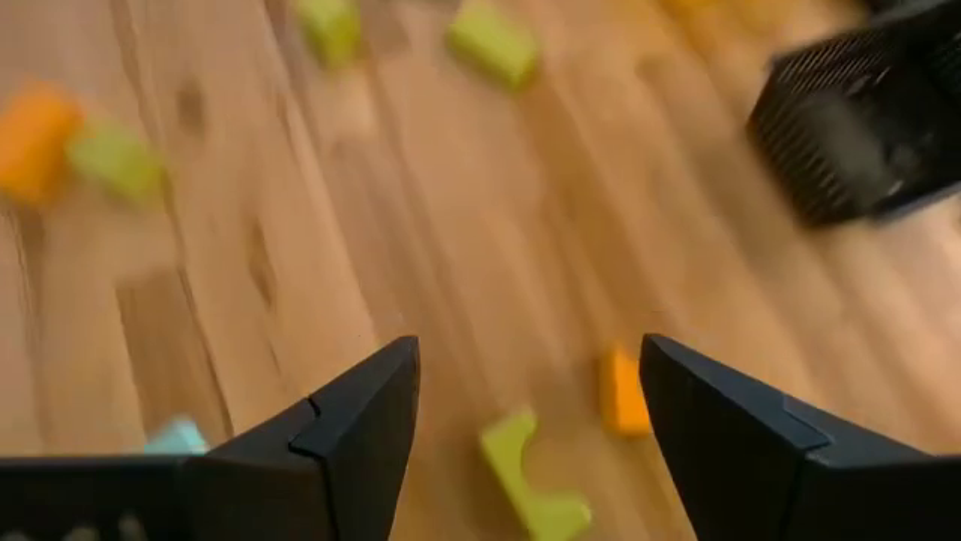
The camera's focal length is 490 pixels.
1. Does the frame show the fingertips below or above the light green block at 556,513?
above
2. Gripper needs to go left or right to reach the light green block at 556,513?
right
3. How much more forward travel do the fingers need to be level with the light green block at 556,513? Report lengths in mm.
96
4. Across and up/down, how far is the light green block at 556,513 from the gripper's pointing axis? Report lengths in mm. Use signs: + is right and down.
24, 149
